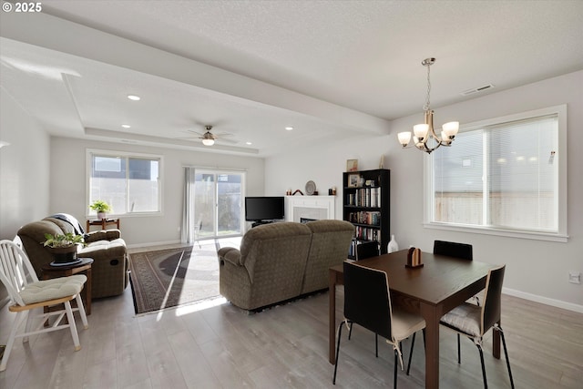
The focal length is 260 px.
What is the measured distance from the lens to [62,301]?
6.91 feet

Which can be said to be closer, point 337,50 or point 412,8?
point 412,8

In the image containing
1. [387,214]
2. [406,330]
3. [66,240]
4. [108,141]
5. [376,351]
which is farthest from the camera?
[108,141]

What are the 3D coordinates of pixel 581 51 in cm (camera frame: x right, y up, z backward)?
(275, 136, -244)

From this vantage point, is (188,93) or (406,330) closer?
(406,330)

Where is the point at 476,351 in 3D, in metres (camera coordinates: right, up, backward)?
(1.55, -1.31, -2.15)

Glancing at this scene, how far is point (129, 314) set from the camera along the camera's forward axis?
2803mm

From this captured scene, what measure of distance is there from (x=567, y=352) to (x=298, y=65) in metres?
3.51

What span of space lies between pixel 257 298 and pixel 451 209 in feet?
10.5

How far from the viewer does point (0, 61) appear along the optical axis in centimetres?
233

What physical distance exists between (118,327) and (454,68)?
4344 millimetres

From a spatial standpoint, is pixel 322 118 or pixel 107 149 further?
pixel 107 149

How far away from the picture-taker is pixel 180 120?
461 cm

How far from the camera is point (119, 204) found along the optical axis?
6098mm

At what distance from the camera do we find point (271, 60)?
2590 mm

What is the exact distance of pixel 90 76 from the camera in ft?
9.30

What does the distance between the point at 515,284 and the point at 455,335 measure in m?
1.60

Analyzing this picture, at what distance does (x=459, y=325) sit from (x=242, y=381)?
5.06 feet

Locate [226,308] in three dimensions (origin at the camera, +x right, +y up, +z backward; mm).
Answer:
(-749, -1310, -2955)

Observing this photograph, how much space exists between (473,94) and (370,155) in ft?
6.34

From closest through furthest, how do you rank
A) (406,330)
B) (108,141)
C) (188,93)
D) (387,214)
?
(406,330) → (188,93) → (387,214) → (108,141)

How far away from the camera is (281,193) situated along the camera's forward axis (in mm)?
7652

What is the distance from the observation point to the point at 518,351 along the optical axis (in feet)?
7.04
